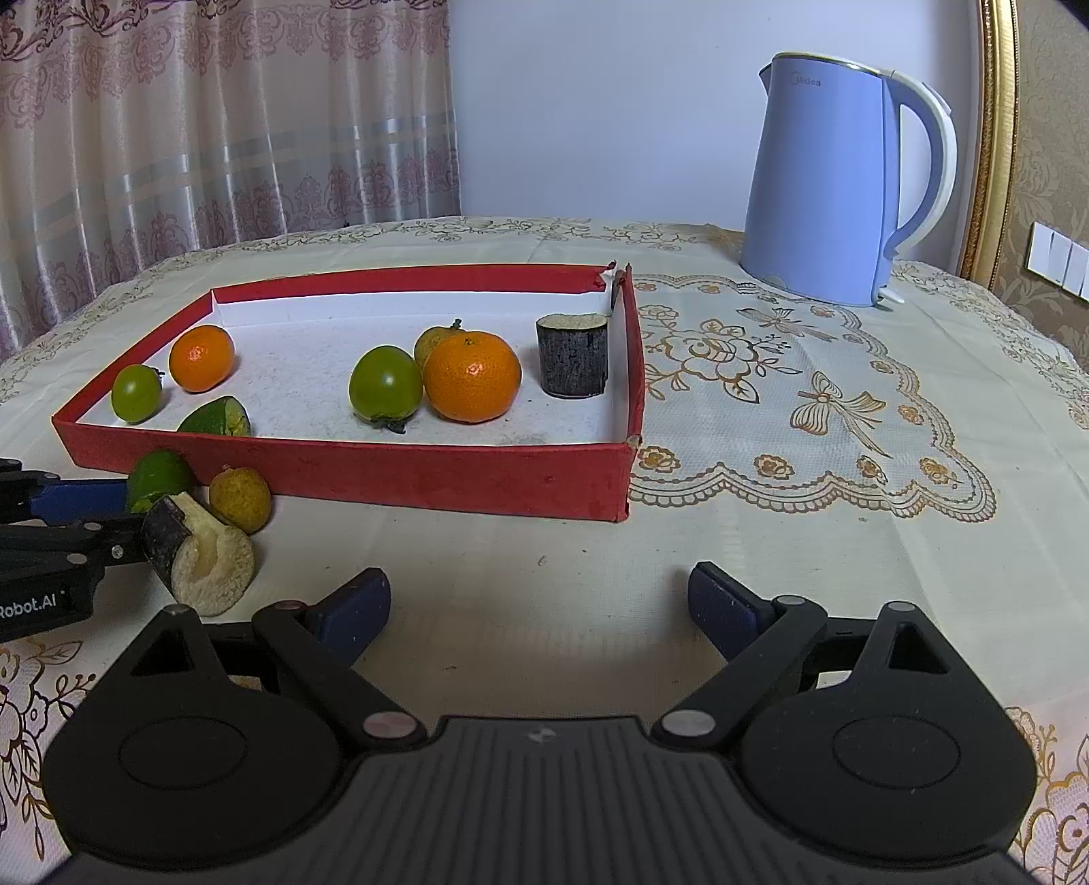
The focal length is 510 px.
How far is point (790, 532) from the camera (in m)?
0.173
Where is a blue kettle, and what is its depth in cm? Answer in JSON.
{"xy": [844, 184], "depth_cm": 32.8}
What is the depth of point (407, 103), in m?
1.033
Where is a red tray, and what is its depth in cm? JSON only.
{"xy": [382, 470], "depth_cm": 17.1}
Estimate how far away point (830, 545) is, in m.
0.166
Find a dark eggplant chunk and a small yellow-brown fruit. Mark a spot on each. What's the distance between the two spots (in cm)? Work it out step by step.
Dark eggplant chunk: pixel (574, 355), depth ≈ 23.1 cm
Small yellow-brown fruit: pixel (240, 499), depth ≈ 16.4 cm
Difference in the image plane ≈ 14.0 cm
Depth difference = 23.1 - 16.4 = 6.7 cm
Distance = √(difference in the image plane² + depth difference²) = √(14.0² + 6.7²) = 15.5 cm
